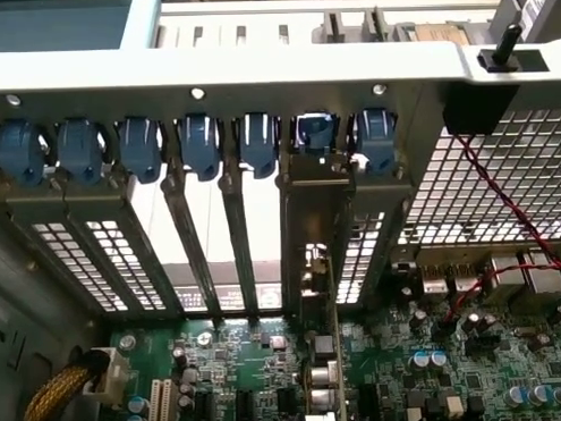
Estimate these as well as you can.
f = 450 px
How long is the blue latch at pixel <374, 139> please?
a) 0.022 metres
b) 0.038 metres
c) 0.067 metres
a
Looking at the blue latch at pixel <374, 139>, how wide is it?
0.012 metres
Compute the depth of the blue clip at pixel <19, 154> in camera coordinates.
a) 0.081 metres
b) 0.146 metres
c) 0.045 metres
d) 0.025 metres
b
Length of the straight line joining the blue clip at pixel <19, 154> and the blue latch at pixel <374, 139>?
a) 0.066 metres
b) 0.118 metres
b
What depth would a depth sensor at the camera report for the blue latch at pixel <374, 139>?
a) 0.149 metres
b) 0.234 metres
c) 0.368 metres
a
